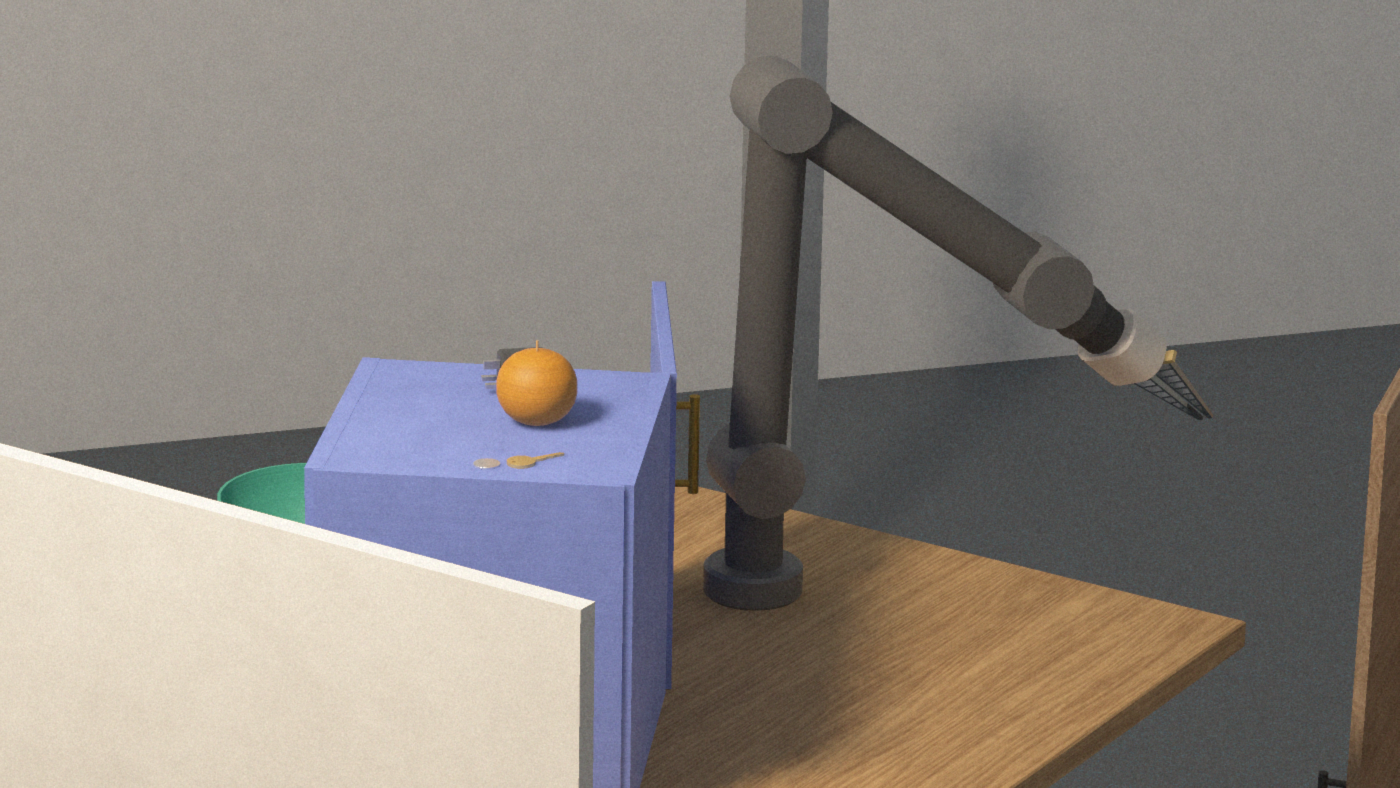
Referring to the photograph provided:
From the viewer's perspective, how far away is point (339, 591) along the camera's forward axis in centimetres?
353.5

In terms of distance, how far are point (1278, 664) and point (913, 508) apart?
784 millimetres

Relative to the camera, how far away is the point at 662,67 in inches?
287.41

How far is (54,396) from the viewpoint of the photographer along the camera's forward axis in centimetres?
715.0

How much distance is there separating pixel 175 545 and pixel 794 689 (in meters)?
0.908

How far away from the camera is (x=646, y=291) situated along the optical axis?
24.355 feet

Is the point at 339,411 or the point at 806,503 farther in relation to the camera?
the point at 806,503

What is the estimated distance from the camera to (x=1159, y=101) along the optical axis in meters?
7.615

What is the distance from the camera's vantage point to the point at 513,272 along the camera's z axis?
7335 millimetres

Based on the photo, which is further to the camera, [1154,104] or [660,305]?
[1154,104]

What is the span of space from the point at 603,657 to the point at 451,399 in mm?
311

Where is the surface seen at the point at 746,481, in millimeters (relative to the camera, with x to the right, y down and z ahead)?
(47, 88, 4485)

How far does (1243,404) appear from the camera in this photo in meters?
7.500

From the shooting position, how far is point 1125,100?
759.3 cm

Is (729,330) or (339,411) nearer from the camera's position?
(339,411)

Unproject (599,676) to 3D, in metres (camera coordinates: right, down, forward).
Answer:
(-0.090, 0.254, 4.000)

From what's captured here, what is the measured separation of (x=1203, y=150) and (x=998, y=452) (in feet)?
2.505
